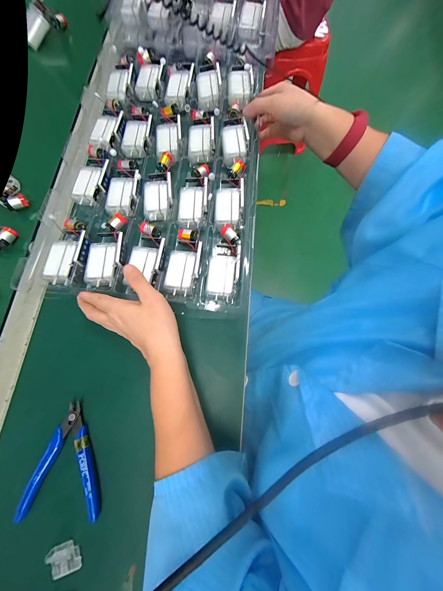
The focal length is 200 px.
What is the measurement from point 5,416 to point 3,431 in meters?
0.018

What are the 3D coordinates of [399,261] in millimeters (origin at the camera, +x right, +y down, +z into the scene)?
(204, -38, 228)

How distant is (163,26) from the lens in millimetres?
371

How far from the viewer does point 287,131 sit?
0.320 m

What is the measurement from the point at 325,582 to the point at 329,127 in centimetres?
45.2

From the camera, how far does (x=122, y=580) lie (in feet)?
0.690

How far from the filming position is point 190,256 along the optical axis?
28.3 cm

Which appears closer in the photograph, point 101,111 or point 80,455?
point 80,455

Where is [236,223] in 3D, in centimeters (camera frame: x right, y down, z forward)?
(2.2, -10.7, 30.0)

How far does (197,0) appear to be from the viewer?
404mm

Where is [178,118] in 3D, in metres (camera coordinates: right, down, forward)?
(-0.074, -0.300, 0.344)

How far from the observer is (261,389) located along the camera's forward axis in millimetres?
287

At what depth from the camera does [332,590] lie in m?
0.106

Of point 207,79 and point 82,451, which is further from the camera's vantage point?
point 207,79

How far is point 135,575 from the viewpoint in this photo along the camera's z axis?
0.212m

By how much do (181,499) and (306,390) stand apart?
5.54 inches

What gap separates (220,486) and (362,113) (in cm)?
48.1

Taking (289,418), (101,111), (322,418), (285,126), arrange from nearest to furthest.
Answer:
(322,418) < (289,418) < (285,126) < (101,111)

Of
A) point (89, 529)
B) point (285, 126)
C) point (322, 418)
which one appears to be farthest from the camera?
point (285, 126)

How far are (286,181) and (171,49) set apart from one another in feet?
3.376

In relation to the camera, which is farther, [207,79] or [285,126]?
[207,79]

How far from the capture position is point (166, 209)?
30.1 cm

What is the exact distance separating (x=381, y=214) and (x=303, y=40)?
1.118 meters
